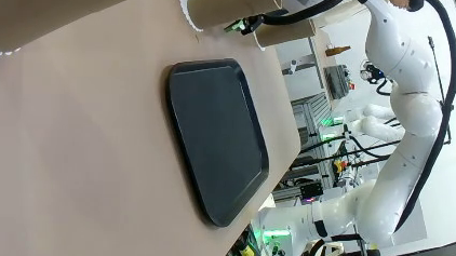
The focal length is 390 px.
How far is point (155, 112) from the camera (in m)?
0.510
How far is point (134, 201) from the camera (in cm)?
42.2
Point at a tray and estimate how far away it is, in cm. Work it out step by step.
Position in the image: (216, 139)
Edges: (196, 62), (241, 210)
Size in the image = √((241 - 196)² + (210 - 62)²) = 155 px
Actual size ≈ 28.1 cm
Depth = focal length × actual size / size in the image = 390 × 28.1 / 155 = 70.7 cm
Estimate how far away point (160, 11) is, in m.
0.583
